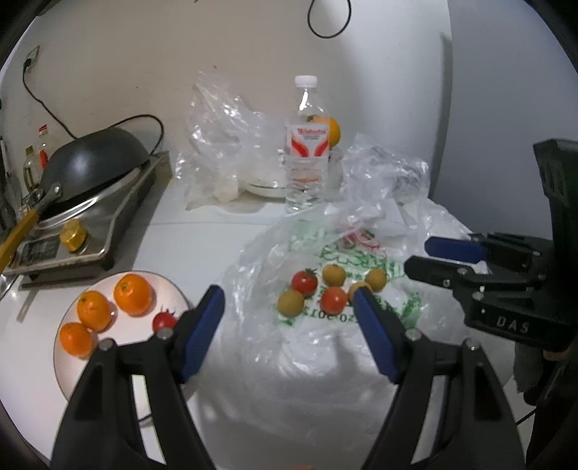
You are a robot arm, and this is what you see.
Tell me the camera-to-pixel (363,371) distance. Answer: Approx. 157 mm.
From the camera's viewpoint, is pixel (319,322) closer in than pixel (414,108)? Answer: Yes.
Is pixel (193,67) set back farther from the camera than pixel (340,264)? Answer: Yes.
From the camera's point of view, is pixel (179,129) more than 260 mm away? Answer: Yes.
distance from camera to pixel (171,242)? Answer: Approx. 308 mm.
